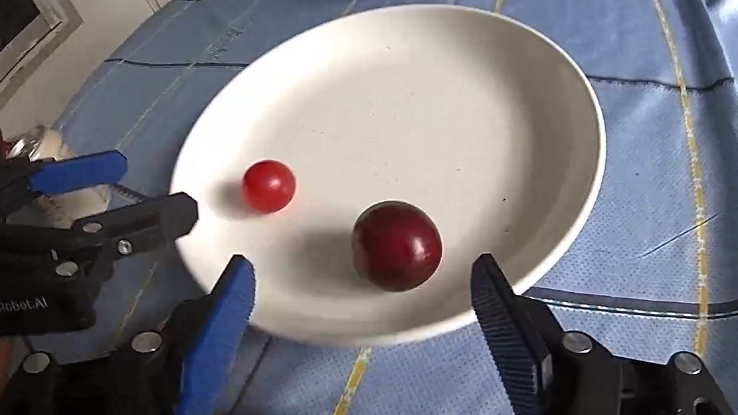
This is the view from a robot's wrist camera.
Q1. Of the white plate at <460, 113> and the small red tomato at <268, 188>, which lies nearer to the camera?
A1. For the white plate at <460, 113> versus the small red tomato at <268, 188>, closer to the camera is the small red tomato.

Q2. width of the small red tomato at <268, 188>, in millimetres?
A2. A grasp on the small red tomato at <268, 188> requires a jaw opening of about 32 millimetres.

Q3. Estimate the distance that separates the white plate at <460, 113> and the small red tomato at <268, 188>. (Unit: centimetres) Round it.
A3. From the white plate at <460, 113> to the small red tomato at <268, 188> it is 13 centimetres.

